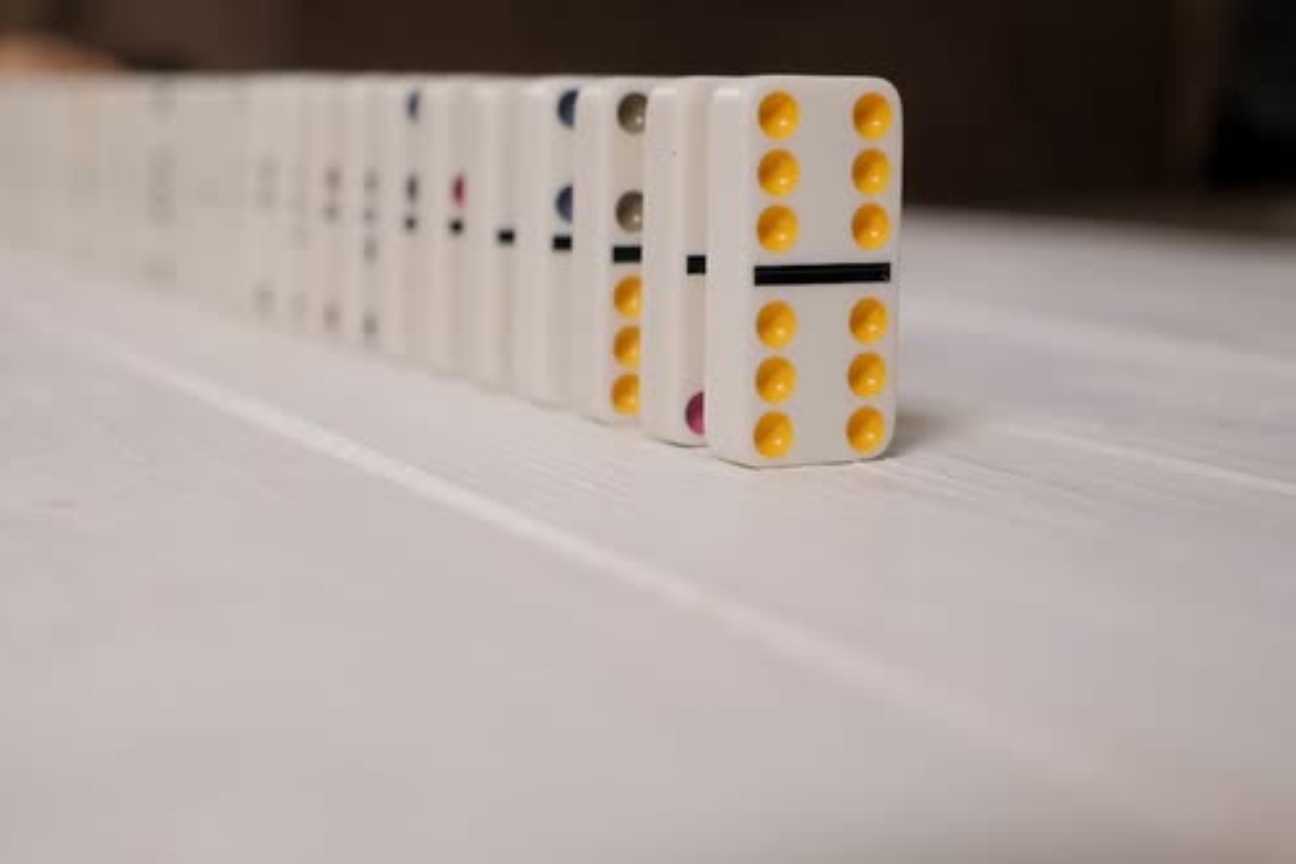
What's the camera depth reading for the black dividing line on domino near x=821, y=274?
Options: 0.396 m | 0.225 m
0.396 m
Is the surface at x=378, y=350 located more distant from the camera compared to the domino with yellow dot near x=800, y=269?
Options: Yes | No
Yes
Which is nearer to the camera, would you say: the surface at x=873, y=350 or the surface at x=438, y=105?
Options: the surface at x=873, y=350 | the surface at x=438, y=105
the surface at x=873, y=350
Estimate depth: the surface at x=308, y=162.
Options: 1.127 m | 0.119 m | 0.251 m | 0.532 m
0.532 m
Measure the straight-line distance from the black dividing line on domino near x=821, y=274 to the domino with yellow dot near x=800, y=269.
0.003 m.
